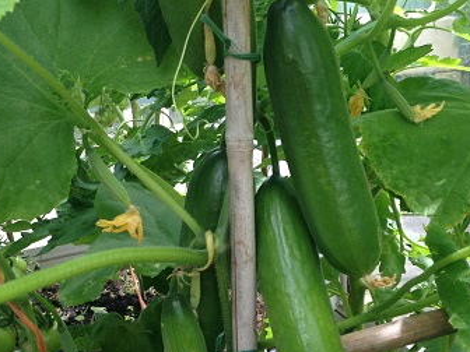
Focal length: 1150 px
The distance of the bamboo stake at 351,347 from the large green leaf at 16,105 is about 26.0cm.
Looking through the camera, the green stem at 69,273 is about 59.5cm away.
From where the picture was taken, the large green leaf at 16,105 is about 73.6cm away.
